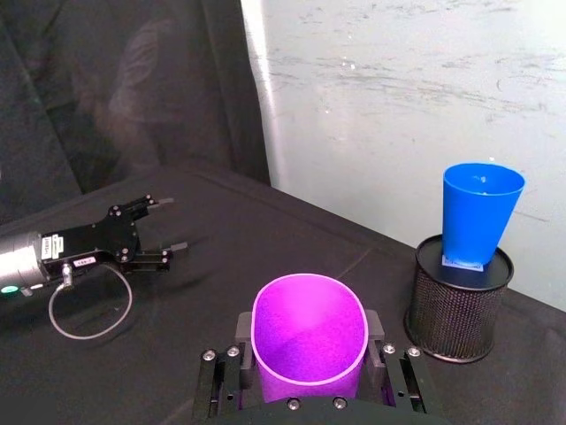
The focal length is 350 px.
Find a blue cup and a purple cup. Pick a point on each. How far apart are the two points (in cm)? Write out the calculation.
Blue cup: pixel (486, 198), depth ≈ 27.1 cm
Purple cup: pixel (309, 322), depth ≈ 17.1 cm
Offset in the image plane ≈ 16.1 cm
Depth offset = 27.1 - 17.1 = 10.0 cm
Distance = sqrt(offset in the image plane^2 + depth offset^2) = sqrt(16.1^2 + 10.0^2) = 19.0 cm
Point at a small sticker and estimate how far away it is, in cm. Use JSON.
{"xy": [466, 266], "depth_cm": 32.0}
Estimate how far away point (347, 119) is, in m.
0.834
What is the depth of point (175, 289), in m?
0.472
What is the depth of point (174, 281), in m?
0.488
